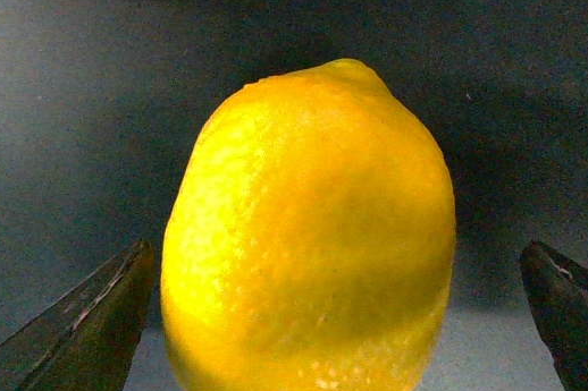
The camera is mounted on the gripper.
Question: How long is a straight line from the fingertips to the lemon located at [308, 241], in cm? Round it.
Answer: 3

